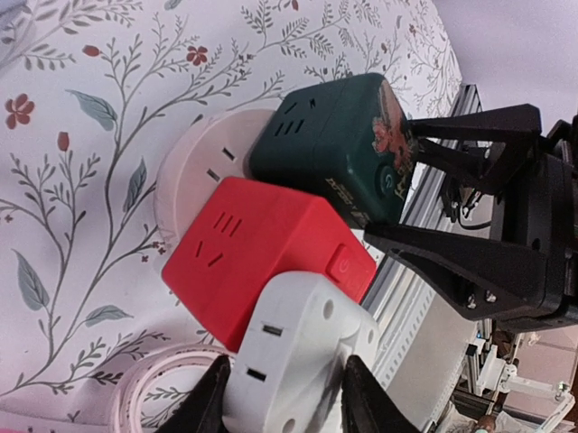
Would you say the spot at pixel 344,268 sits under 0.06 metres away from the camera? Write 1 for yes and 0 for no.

0

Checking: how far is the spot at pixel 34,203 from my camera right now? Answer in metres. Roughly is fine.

The camera is 0.11 metres from the spot at pixel 34,203.

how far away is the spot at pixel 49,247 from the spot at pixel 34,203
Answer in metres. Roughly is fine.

0.02 metres

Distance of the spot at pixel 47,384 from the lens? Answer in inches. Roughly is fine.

Roughly 4 inches from the viewpoint.

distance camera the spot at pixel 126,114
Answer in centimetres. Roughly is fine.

The depth is 14 centimetres.

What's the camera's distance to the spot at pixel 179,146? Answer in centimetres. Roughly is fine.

Roughly 15 centimetres from the viewpoint.

